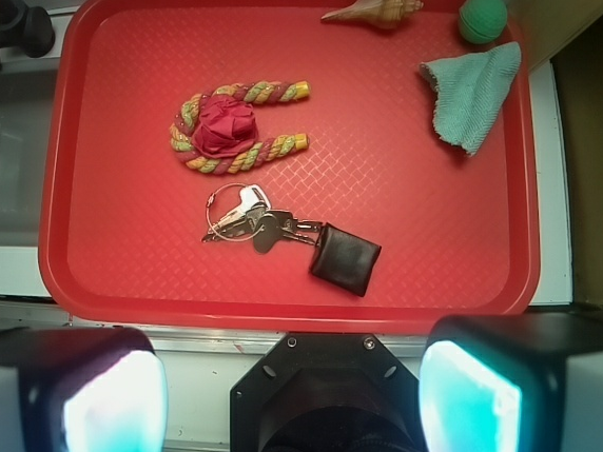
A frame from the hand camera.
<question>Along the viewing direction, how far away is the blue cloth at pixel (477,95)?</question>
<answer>0.287 metres.</answer>
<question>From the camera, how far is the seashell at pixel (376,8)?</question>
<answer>That's 0.290 metres.</answer>
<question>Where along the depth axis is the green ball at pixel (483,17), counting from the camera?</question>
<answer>0.282 metres.</answer>
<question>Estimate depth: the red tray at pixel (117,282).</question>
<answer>The depth is 0.281 metres.</answer>
